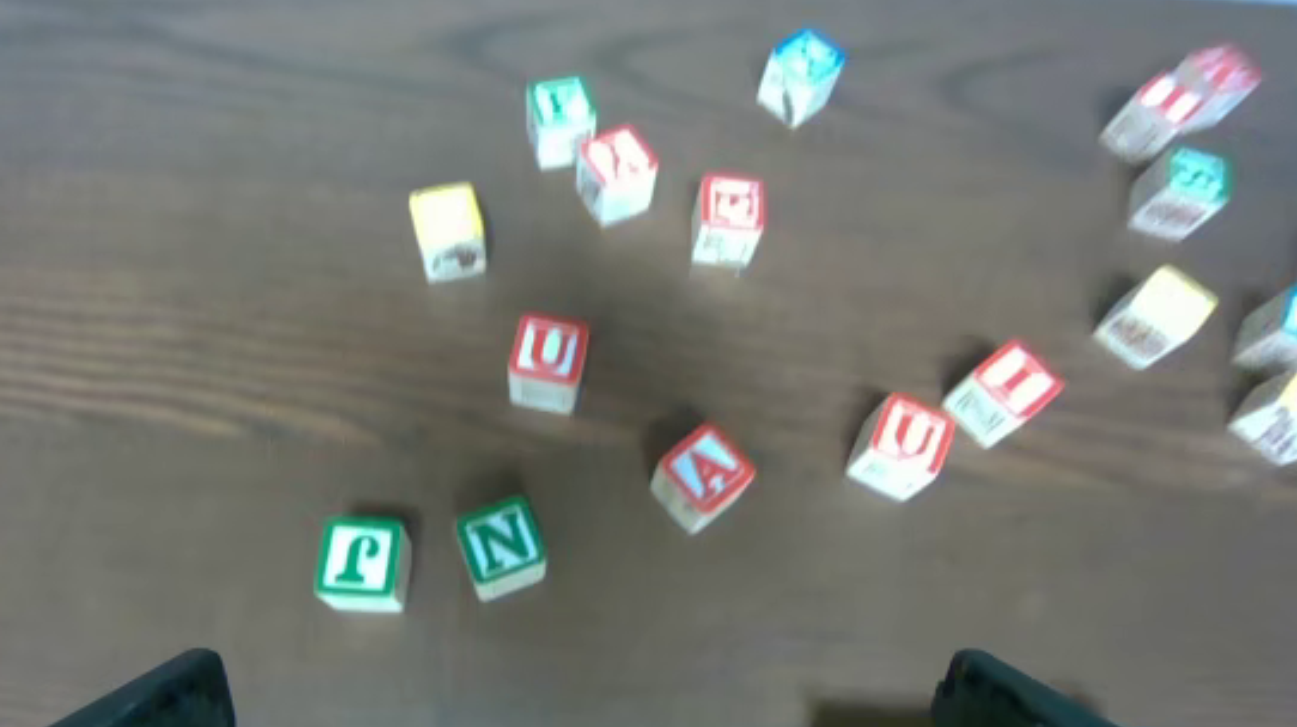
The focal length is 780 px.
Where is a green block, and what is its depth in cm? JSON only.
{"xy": [494, 529], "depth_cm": 30.3}
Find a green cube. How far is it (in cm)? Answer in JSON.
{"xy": [367, 551], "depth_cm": 29.8}
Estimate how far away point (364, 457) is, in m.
0.345
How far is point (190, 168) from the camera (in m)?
0.405
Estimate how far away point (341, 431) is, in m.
0.349
